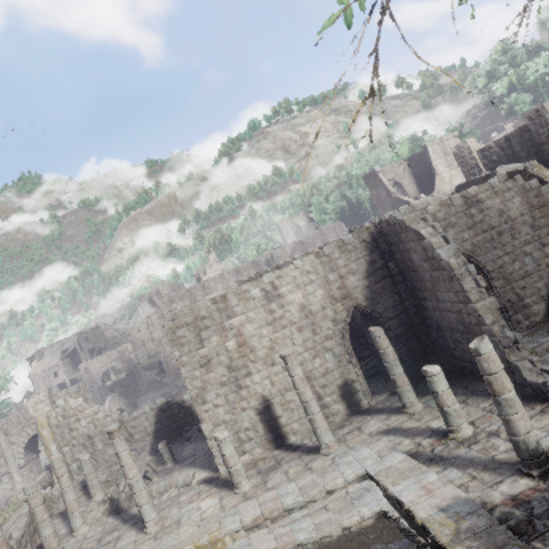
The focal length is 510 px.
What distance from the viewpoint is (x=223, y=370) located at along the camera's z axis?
21981 mm

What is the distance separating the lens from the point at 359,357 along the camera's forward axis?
29.7m

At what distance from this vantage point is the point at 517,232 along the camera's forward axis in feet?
80.4

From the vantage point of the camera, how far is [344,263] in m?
23.2

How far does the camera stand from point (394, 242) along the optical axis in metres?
22.4

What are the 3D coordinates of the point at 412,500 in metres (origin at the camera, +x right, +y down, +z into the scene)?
(3.29, 5.56, 13.71)

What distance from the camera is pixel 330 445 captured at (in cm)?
1951

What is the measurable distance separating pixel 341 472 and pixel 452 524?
16.5 feet

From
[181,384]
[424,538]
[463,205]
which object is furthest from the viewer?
[181,384]

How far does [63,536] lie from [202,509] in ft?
25.1

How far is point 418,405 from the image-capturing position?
20.2 metres

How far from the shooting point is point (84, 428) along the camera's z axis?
2998 centimetres

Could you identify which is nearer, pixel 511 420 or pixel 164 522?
pixel 511 420

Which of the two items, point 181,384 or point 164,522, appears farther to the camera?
point 181,384

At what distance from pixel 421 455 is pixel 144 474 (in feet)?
47.5

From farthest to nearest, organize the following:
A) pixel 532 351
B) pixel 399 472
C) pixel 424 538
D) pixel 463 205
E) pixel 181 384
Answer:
pixel 181 384 → pixel 463 205 → pixel 532 351 → pixel 399 472 → pixel 424 538

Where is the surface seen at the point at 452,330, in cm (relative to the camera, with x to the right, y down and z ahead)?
(659, 207, 2079)

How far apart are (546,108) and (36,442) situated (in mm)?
43379

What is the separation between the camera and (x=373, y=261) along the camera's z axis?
2338 cm

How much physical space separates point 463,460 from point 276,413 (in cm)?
865

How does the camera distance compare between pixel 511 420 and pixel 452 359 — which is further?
pixel 452 359

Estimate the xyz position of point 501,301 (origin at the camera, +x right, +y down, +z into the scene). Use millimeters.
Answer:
(9812, 1120, 24262)

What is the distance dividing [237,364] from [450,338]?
8.52 m
